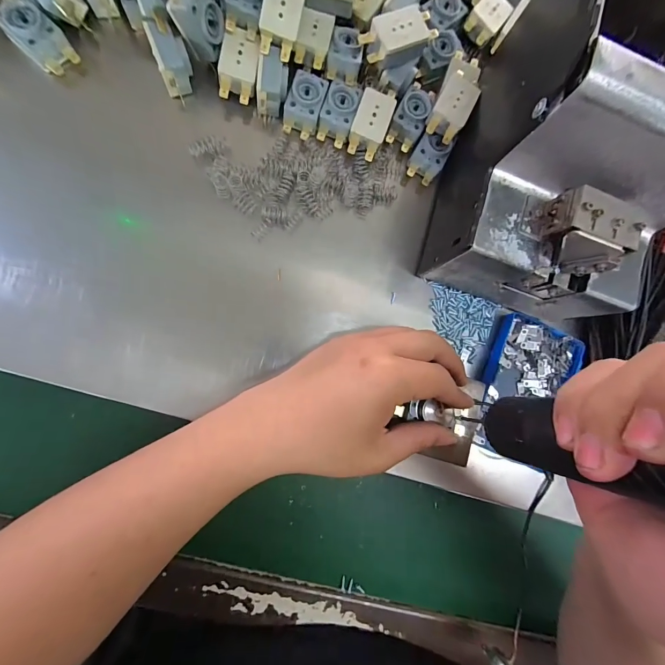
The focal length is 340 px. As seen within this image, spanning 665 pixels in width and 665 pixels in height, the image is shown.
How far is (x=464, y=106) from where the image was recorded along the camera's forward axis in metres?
0.256

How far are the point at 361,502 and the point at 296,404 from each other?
0.206 m

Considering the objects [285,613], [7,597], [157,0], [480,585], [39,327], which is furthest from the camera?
[39,327]

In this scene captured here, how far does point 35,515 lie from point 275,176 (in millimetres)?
268

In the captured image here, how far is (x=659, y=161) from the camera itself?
6.84 inches

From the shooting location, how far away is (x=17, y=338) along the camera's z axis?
376 millimetres

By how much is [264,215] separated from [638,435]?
0.241 m

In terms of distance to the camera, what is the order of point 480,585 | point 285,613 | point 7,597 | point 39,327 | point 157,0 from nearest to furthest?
point 7,597, point 157,0, point 285,613, point 480,585, point 39,327

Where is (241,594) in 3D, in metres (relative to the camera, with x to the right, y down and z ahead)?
(-0.069, 0.199, 0.254)

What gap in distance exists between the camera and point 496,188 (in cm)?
20.7

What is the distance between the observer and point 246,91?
0.255 m

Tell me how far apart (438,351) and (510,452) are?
0.237 ft

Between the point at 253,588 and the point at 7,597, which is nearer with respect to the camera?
the point at 7,597

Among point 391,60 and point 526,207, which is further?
point 391,60

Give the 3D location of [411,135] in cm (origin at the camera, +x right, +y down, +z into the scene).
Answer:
(6.5, -16.2, 27.6)

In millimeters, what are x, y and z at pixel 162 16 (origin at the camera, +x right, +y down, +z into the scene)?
(-117, -216, 230)

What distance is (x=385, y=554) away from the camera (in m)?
0.326

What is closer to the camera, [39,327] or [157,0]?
[157,0]

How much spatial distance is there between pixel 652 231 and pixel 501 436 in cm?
17.6

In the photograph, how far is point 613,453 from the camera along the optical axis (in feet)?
0.350

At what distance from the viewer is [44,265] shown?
1.294 feet

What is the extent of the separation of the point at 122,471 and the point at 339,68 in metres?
0.326

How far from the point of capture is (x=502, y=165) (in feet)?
0.666
